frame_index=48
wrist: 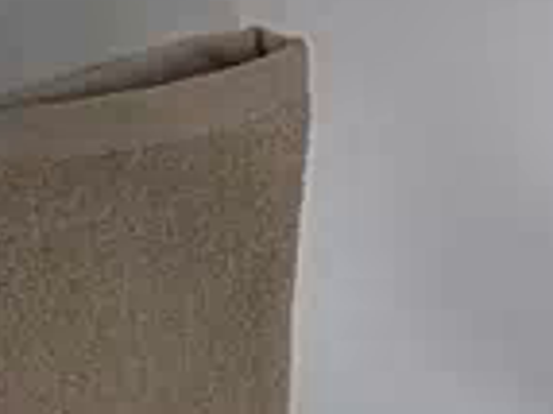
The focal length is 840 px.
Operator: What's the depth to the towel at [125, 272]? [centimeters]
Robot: 24.3 cm
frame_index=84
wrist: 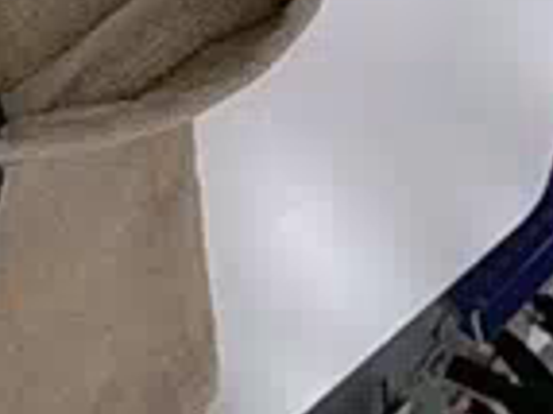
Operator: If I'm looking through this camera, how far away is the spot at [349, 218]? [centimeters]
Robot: 61.6 cm
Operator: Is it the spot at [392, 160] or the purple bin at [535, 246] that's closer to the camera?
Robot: the spot at [392, 160]
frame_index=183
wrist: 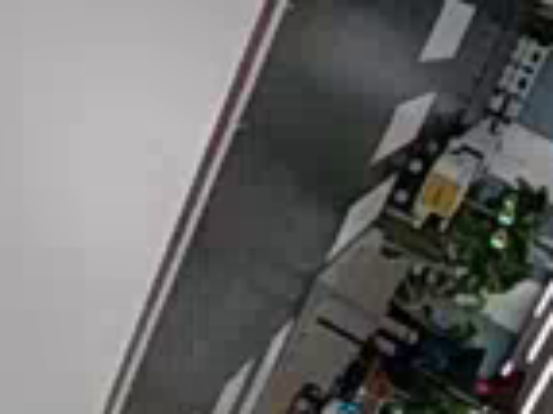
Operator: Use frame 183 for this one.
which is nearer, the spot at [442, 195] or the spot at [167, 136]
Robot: the spot at [167, 136]
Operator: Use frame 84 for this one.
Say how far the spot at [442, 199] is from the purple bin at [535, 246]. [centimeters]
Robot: 161.2 cm
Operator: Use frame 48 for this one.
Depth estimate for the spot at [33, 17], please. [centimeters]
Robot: 19.8 cm
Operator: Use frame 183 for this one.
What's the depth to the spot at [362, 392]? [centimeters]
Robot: 862.4 cm
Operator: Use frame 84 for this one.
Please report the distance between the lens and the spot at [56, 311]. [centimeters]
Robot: 42.5 cm
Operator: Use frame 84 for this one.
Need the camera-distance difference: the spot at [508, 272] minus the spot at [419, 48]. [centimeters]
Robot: 168.9 cm
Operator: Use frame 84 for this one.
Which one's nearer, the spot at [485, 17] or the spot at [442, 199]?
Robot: the spot at [485, 17]
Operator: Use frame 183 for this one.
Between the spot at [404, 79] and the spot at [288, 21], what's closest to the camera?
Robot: the spot at [288, 21]
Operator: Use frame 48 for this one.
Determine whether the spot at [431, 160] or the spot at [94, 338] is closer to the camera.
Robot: the spot at [94, 338]
